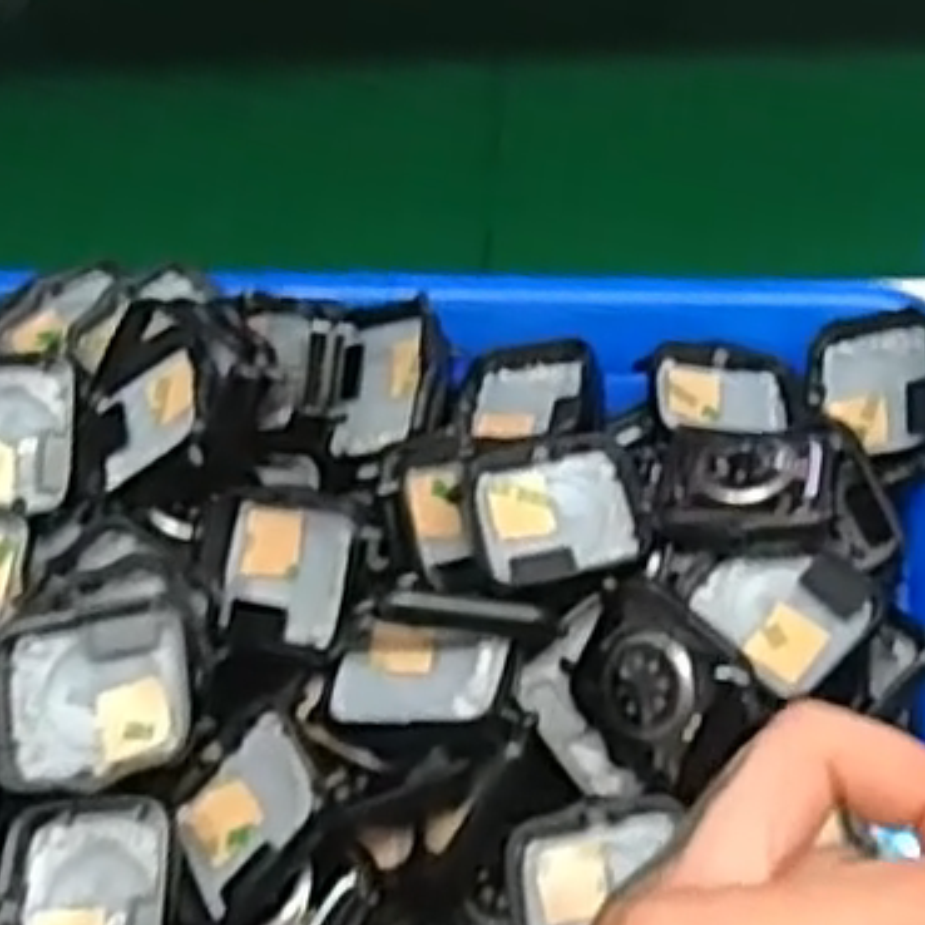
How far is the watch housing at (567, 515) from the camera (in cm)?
37.3
